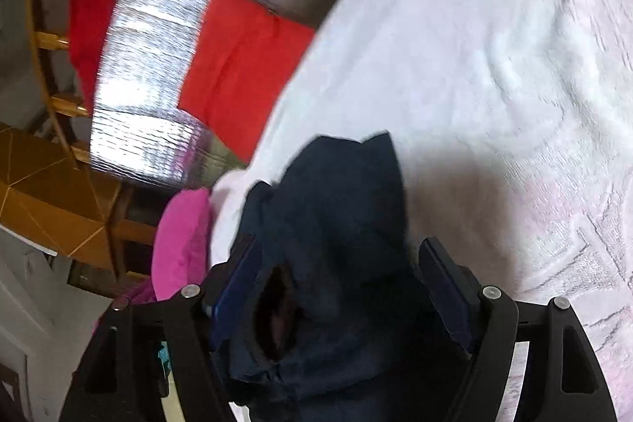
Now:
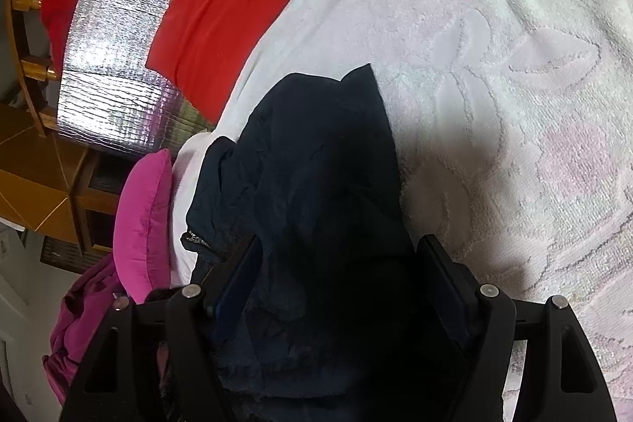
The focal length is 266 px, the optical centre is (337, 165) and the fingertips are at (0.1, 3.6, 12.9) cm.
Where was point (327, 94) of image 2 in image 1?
[351, 155]
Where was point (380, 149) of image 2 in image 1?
[392, 200]
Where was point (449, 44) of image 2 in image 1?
[443, 112]
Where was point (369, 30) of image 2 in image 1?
[381, 92]
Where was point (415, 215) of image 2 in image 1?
[415, 250]
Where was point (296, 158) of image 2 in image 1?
[324, 202]
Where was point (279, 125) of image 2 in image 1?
[312, 179]
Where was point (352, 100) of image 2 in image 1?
[373, 162]
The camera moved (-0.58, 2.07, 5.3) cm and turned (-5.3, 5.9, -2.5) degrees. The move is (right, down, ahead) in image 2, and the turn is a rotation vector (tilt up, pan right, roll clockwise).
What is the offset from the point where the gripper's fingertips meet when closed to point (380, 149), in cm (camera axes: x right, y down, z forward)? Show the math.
Same point in image 1: (392, 200)
Lens distortion: too large to triangulate
Depth by eye ≈ 15.3 cm
Right of the camera = (x - centre x) × depth / focal length = (380 - 337) × 15.3 / 266 = 2.5 cm
Down from the camera = (y - centre y) × depth / focal length = (149 - 165) × 15.3 / 266 = -0.9 cm
Offset = (right, down, depth) - fingertips = (2.5, -0.9, 15.3) - (0.1, 3.6, 12.9) = (2.4, -4.5, 2.4) cm
Between the fingers? no
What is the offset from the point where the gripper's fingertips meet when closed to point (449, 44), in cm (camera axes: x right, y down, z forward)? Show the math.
Same point in image 1: (443, 112)
Lens distortion: too large to triangulate
Depth by eye ≈ 14.7 cm
Right of the camera ≈ 7.2 cm
Down from the camera ≈ -7.7 cm
Offset = (right, down, depth) - fingertips = (7.2, -7.7, 14.7) - (0.1, 3.6, 12.9) = (7.1, -11.3, 1.8) cm
Between the fingers? no
